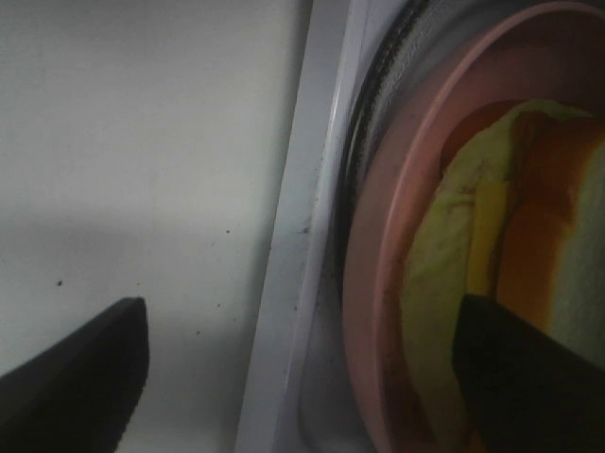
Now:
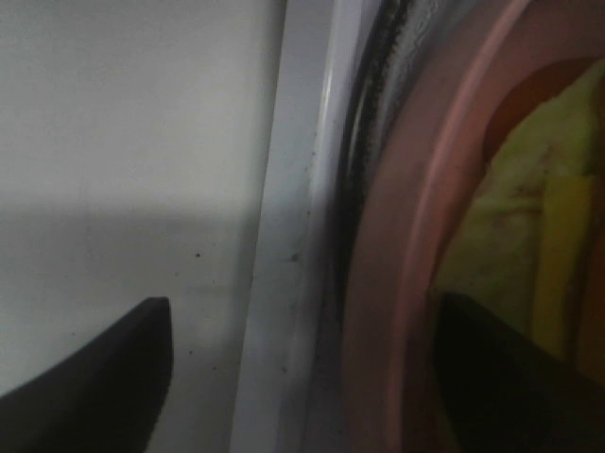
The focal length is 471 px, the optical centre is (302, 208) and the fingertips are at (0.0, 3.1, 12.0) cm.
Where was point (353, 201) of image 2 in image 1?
[349, 193]
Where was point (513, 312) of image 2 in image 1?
[456, 274]
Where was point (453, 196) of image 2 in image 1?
[419, 193]
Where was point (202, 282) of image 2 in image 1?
[230, 253]
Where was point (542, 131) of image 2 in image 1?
[478, 150]
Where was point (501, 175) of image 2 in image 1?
[452, 178]
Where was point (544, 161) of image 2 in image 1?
[478, 170]
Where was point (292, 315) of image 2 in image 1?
[302, 270]
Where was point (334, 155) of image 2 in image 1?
[336, 161]
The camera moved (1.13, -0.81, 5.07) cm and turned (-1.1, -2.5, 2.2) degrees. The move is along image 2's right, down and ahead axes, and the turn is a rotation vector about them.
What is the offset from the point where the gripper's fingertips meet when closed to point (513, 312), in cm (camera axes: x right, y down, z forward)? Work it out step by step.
In image 1: (456, 274)
Lens distortion: small
Corrected for the turn = (456, 274) rotated by (1.1, 2.5, -2.2) degrees = (481, 259)
Parallax in y = 259 - 312 = -53 px
Pixels from centre = 259 - 208 = 51 px
Depth = (focal length * move down - pixels from centre * move ahead) / parallax = (471 * (-0.81) - 51 * 5.07) / (-53) = (-381.51 - 258.57) / (-53) = -640.08 / (-53) = 12.1 cm
Right of the camera = (x - centre x) * depth / focal length = (513 - 302) * 12.1 / 471 = 5.4 cm
Down from the camera = (y - centre y) * depth / focal length = (312 - 208) * 12.1 / 471 = 2.7 cm
Offset = (right, down, depth) - fingertips = (5.4, 2.7, 12.1) - (0.0, 3.1, 12.0) = (5.4, -0.4, 0.1) cm
Between the fingers? no
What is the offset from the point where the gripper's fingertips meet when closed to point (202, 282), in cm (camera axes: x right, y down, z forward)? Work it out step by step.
In image 1: (230, 253)
Lens distortion: small
Corrected for the turn = (230, 253) rotated by (1.1, 2.5, -2.2) degrees = (253, 246)
Parallax in x = 253 - 202 = 51 px
Pixels from centre = 253 - 302 = -49 px
Depth = (focal length * move right - pixels from centre * move ahead) / parallax = (471 * 1.13 - (-49) * 5.07) / 51 = (532.23 - (-248.43)) / 51 = 780.66 / 51 = 15.3 cm
Right of the camera = (x - centre x) * depth / focal length = (202 - 302) * 15.3 / 471 = -3.2 cm
Down from the camera = (y - centre y) * depth / focal length = (282 - 208) * 15.3 / 471 = 2.4 cm
Offset = (right, down, depth) - fingertips = (-3.2, 2.4, 15.3) - (0.0, 3.1, 12.0) = (-3.2, -0.7, 3.3) cm
Between the fingers? no
